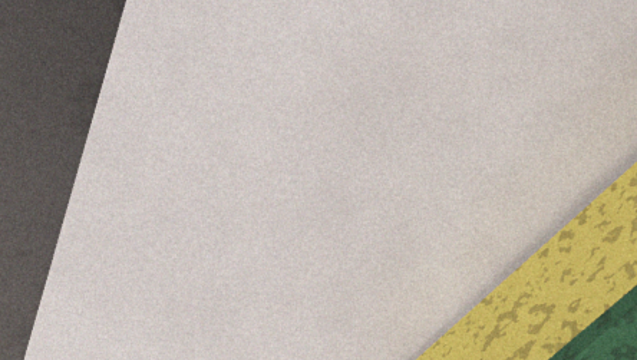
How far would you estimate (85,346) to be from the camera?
0.601ft

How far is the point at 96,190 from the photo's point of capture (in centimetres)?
17.0

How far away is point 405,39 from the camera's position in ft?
0.539

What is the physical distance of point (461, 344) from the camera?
0.586 feet

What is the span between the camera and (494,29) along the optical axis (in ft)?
0.541

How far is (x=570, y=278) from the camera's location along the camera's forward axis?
0.167 m

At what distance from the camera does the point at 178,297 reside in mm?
180

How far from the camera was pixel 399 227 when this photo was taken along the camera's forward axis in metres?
0.178

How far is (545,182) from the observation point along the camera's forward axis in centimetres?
17.7
